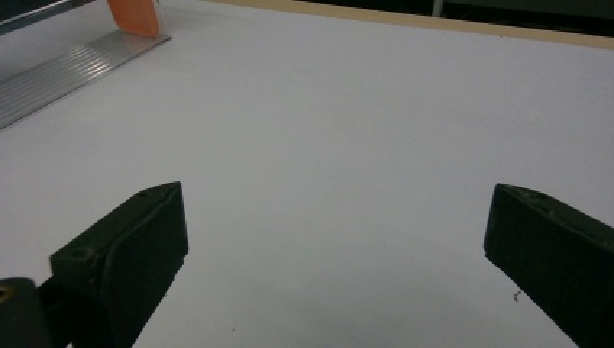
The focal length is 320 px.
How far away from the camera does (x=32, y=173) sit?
235 mm

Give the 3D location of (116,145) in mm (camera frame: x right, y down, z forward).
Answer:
(-152, -22, 251)

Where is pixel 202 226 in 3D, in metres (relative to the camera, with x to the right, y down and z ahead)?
(-0.063, 0.033, 0.192)

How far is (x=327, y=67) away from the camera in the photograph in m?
0.314

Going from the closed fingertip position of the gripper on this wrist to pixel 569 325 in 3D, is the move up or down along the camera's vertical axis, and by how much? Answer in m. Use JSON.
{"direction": "down", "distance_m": 0.027}

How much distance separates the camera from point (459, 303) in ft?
0.494

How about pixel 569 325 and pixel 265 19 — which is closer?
pixel 569 325

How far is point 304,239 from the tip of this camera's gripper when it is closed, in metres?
0.076

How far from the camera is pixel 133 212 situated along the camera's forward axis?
2.77 inches

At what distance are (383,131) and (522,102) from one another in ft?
0.391

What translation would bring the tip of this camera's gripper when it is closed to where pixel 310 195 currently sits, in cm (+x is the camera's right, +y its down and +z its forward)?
(-0.6, 0.7, 9.1)

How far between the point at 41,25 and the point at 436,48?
52.8 cm

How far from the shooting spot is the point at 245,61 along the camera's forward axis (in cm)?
33.4

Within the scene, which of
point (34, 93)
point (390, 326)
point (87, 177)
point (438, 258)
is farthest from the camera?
point (34, 93)

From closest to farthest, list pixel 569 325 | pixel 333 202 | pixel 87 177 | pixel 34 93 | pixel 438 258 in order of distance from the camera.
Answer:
pixel 569 325 → pixel 438 258 → pixel 333 202 → pixel 87 177 → pixel 34 93

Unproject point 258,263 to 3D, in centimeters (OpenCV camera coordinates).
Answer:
(-2.6, 4.9, 17.3)

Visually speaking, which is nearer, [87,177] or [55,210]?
[55,210]

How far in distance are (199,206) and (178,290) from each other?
0.055 m

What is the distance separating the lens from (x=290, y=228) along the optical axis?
0.614 ft

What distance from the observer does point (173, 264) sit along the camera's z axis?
80 mm

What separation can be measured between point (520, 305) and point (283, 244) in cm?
12.1

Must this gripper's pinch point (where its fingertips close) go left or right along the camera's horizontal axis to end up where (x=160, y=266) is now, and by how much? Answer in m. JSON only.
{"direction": "left", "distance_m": 0.043}

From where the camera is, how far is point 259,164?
0.225 metres

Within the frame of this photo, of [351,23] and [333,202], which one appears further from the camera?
[351,23]

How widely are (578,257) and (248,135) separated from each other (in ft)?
0.706

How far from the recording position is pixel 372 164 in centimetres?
21.8

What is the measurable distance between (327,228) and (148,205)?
0.409 ft
